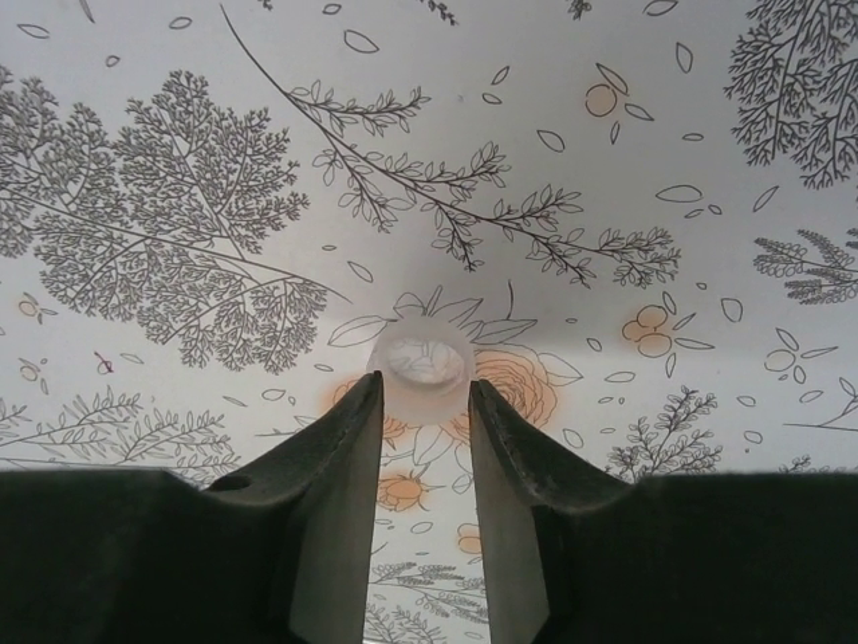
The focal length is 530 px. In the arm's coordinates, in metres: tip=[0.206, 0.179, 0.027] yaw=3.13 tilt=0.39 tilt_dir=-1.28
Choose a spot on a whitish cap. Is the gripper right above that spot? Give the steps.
Whitish cap: pixel (420, 360)
Spot straight below the gripper: (432, 357)
Gap right in the picture ≈ -0.004 m
Gap up in the picture ≈ -0.002 m
Picture right, in the arm's axes = (cos(yaw), sin(yaw)) = (cos(3.13), sin(3.13)) = (-1.000, 0.012)
Picture up, in the arm's axes = (-sin(yaw), cos(yaw)) = (-0.012, -1.000)
Move = gap right × picture right + gap up × picture up = -0.004 × (-1.000, 0.012) + (-0.002) × (-0.012, -1.000) = (0.004, 0.002) m
New position = tip + move = (0.206, 0.179) + (0.004, 0.002) = (0.210, 0.181) m
Distance to move = √(0.004² + 0.002²) = 0.004 m
Lined up (within 0.02 m)? 0.004 < 0.02, so yes
